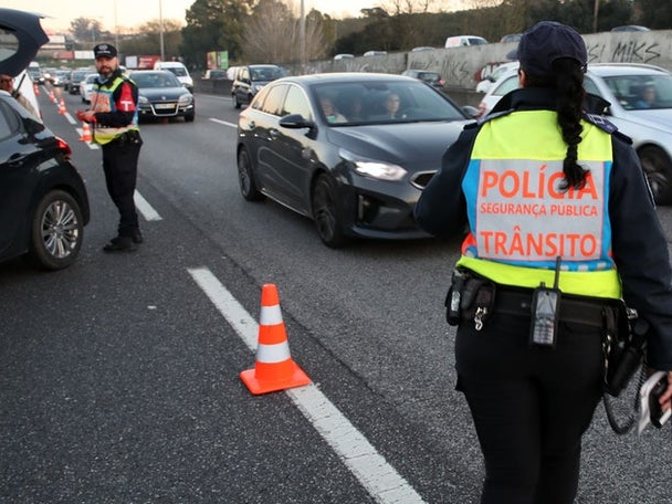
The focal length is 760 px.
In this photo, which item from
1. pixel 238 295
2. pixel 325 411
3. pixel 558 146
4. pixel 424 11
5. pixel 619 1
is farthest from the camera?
pixel 424 11

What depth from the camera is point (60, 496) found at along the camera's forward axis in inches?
124

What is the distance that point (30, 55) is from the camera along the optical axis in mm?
7127

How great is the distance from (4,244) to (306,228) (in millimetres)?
3219

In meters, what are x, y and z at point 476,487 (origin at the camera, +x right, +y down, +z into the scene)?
(0.57, 0.95, 3.07)

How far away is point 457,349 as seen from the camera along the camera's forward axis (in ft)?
7.05

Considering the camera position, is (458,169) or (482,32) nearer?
(458,169)

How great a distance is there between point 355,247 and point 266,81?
2188cm

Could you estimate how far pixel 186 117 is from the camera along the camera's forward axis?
73.3 ft

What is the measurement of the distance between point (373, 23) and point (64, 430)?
66.3 meters

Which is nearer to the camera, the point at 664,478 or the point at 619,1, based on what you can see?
the point at 664,478

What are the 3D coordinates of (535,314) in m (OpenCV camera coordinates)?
(0.50, 0.16, 1.91)

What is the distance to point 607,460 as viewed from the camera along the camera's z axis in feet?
10.8

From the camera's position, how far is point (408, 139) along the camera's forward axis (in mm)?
6920

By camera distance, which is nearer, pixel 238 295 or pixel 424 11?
pixel 238 295

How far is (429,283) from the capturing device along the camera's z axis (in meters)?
6.01

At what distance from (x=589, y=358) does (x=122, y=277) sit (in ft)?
16.6

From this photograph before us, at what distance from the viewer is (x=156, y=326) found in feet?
17.0

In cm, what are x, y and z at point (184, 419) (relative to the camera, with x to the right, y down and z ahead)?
(-75, 82, 379)

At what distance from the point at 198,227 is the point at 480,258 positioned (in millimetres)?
6562

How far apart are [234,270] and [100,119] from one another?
1859 mm

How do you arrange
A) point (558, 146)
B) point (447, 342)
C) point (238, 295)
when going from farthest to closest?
point (238, 295), point (447, 342), point (558, 146)

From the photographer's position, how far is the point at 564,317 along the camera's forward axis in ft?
6.39
